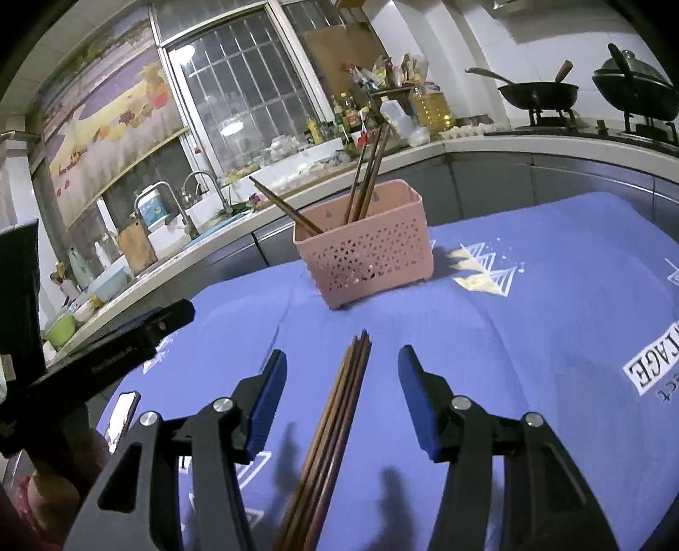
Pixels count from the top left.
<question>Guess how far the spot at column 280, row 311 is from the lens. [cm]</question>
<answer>39.7</answer>
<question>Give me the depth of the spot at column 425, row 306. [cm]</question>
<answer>28.6</answer>
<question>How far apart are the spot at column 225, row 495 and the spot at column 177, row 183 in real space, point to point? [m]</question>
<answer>1.532</answer>
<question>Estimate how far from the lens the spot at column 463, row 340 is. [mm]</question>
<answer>225</answer>
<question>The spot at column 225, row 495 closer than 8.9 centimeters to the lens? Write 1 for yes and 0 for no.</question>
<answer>1</answer>
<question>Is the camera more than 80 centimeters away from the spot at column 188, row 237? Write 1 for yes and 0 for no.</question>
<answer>1</answer>
